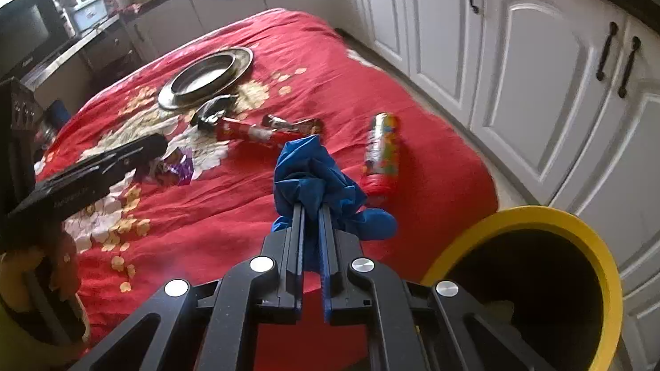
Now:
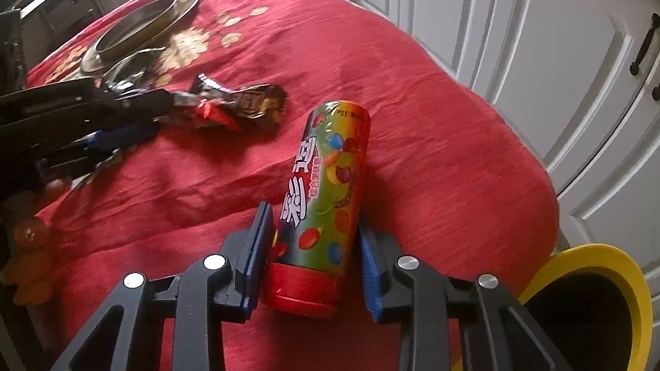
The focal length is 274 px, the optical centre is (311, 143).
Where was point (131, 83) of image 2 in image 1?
[217, 117]
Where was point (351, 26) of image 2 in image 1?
[360, 81]
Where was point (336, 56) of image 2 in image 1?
[351, 101]
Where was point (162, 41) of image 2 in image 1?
[233, 89]
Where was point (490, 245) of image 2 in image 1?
[433, 191]
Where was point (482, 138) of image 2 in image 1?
[432, 140]
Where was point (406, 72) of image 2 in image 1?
[391, 108]
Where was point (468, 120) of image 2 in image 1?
[425, 131]
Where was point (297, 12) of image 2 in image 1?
[326, 72]
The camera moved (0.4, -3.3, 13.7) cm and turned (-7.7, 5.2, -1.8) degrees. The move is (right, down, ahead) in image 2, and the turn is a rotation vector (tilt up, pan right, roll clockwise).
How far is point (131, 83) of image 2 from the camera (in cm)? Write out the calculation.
Same point in image 1: (217, 117)
Lens distortion: too large to triangulate
Depth ≈ 20.1 cm
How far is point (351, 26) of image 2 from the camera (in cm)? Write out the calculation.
Same point in image 1: (360, 81)
Lens distortion: too large to triangulate
Depth ≈ 20.6 cm
